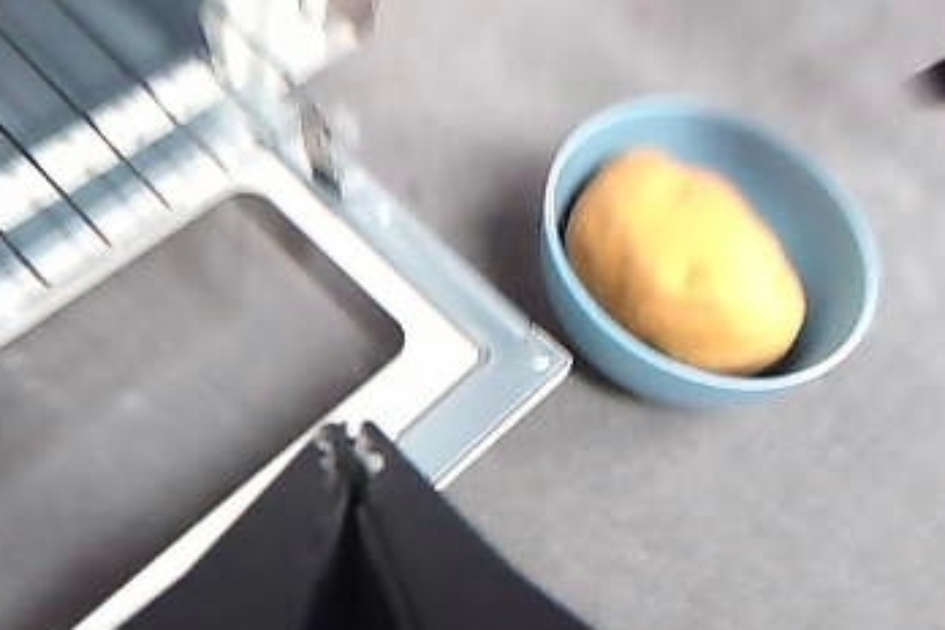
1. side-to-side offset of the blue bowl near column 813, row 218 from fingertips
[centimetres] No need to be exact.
For the blue bowl near column 813, row 218: 18 centimetres to the right.
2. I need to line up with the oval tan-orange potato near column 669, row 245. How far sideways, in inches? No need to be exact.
That's 4 inches to the right.
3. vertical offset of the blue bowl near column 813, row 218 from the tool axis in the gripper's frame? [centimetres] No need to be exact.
The up/down move of the end effector in its own frame that lines it up with the blue bowl near column 813, row 218 is 9 centimetres down.
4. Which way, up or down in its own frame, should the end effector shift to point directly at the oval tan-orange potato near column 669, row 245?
For pointing at the oval tan-orange potato near column 669, row 245, the required vertical shift in the gripper's frame is down.
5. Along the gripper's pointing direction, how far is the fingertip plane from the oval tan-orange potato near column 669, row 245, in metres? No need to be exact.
Approx. 0.30 metres.
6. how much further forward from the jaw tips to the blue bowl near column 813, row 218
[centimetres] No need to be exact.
Around 33 centimetres forward.
